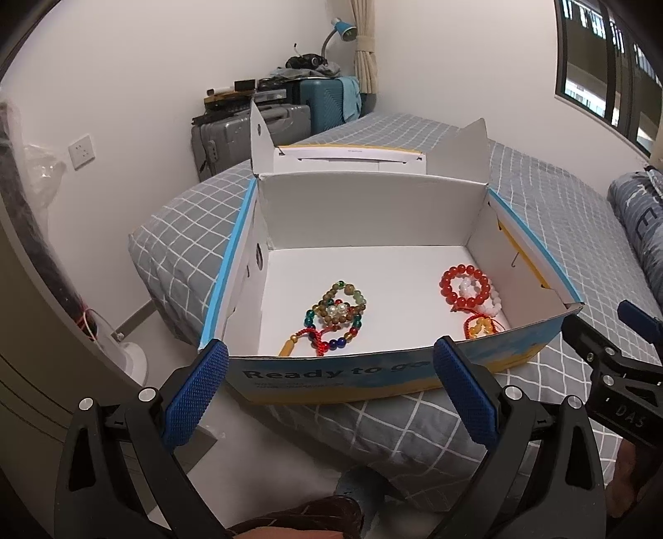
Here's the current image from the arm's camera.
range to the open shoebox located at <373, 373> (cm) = 16.5
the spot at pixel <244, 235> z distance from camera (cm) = 22.5
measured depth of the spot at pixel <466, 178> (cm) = 37.4
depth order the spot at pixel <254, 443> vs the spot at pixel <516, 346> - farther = spot at pixel <254, 443>
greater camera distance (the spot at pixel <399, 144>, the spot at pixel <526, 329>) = spot at pixel <399, 144>
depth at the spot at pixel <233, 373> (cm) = 15.4
